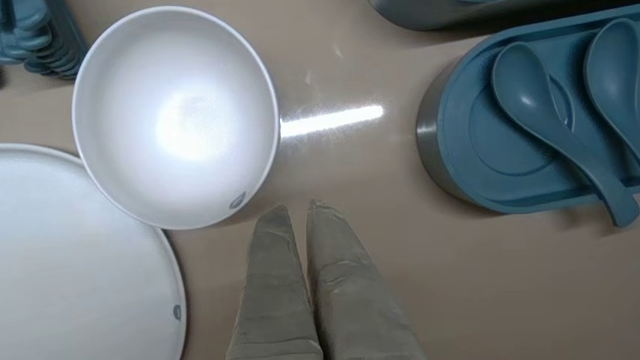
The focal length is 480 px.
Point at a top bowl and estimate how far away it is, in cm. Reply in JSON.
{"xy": [175, 117], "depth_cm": 31.6}
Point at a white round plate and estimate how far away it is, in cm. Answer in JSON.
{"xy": [19, 311], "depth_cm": 37.7}
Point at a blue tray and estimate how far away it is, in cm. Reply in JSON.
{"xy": [494, 167], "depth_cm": 34.5}
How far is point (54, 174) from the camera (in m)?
0.357
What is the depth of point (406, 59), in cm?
35.6
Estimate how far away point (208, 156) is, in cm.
32.2
